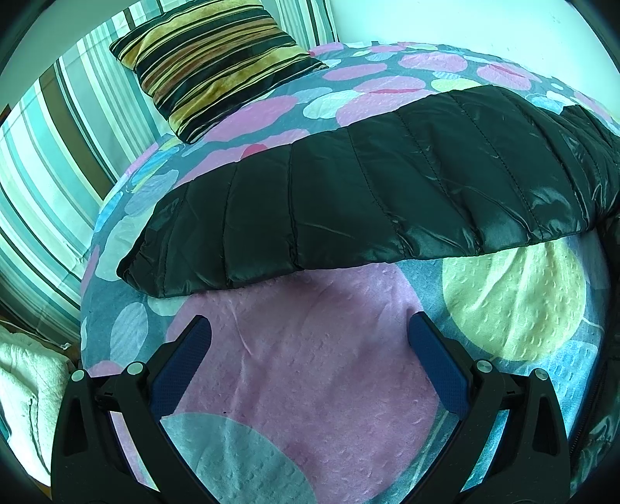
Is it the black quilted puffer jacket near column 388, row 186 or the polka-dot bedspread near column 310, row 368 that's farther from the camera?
the black quilted puffer jacket
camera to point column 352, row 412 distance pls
0.081 metres
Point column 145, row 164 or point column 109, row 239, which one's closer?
point column 109, row 239
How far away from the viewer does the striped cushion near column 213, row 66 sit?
0.369 metres
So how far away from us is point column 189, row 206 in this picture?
0.165 metres
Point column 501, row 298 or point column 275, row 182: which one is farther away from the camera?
point column 275, row 182
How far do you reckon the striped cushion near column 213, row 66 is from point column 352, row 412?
0.588 metres
